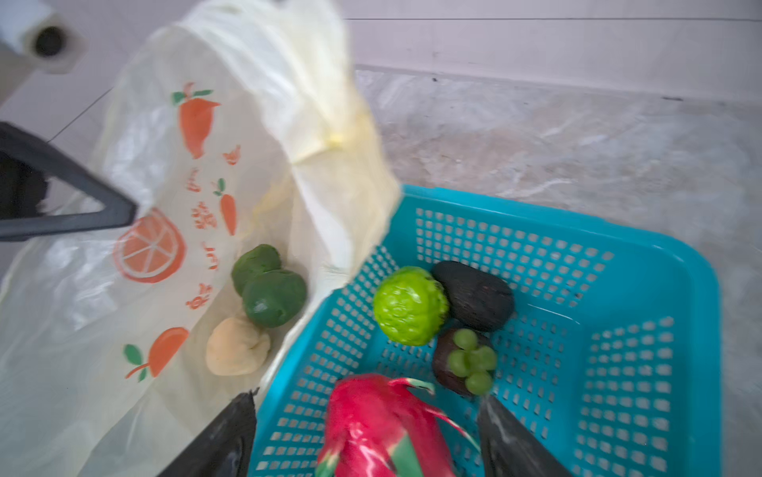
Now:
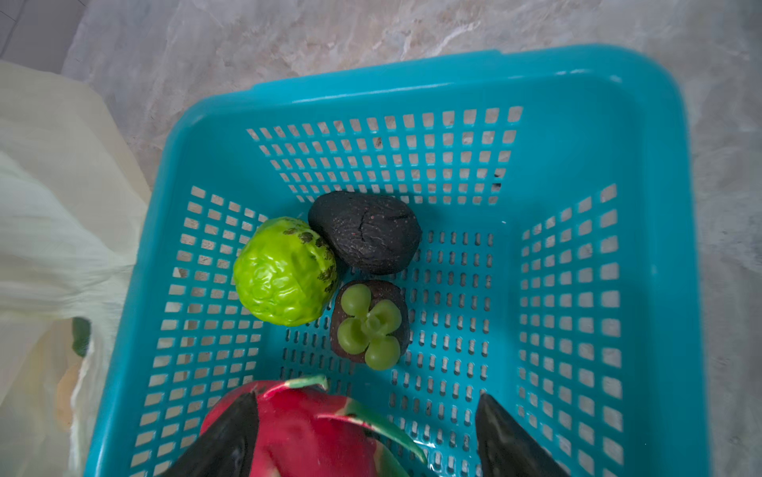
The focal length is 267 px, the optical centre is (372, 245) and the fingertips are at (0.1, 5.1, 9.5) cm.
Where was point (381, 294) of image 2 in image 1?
[483, 342]
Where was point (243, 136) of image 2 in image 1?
[411, 210]
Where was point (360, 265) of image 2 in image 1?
[466, 317]
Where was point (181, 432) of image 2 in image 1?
[314, 390]
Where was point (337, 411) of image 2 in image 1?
[439, 412]
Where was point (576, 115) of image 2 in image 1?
[650, 270]
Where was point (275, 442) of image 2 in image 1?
[401, 414]
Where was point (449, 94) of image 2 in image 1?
[567, 232]
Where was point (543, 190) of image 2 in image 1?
[617, 308]
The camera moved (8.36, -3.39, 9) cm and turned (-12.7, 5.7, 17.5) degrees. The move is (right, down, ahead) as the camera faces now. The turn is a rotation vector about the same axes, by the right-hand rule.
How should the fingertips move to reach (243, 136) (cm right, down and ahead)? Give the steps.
In image 1: (411, 210)
Lens distortion: small
Corrected for the turn = (411, 210) rotated by (12.7, -5.7, -17.5) degrees = (364, 142)
Parallax in x = 364 - 243 = 121 px
Pixels from centre = 364 - 372 = -8 px
Depth = (focal length * move right - pixels from centre * move ahead) / parallax = (267 * 8.36 - (-8) * 9) / 121 = (2232.12 - (-72)) / 121 = 2304.12 / 121 = 19.0 cm
Right of the camera: about -9.2 cm
Down from the camera: about -7.3 cm
Offset = (right, down, depth) - fingertips = (-9.2, -7.3, 19.0) - (0.1, 5.1, 9.5) = (-9.3, -12.4, 9.5) cm
Between the fingers? no
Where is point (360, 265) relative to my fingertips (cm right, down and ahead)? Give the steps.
In image 1: (466, 317)
Lens distortion: small
Corrected for the turn = (466, 317) rotated by (12.7, -5.7, -17.5) degrees = (443, 230)
Parallax in x = 443 - 360 = 83 px
Pixels from centre = 443 - 372 = 71 px
Depth = (focal length * move right - pixels from centre * move ahead) / parallax = (267 * 8.36 - 71 * 9) / 83 = (2232.12 - 639) / 83 = 1593.12 / 83 = 19.2 cm
Right of the camera: about -0.8 cm
Down from the camera: about 1.3 cm
Offset = (right, down, depth) - fingertips = (-0.8, 1.3, 19.2) - (0.1, 5.1, 9.5) = (-0.9, -3.8, 9.7) cm
Between the fingers? no
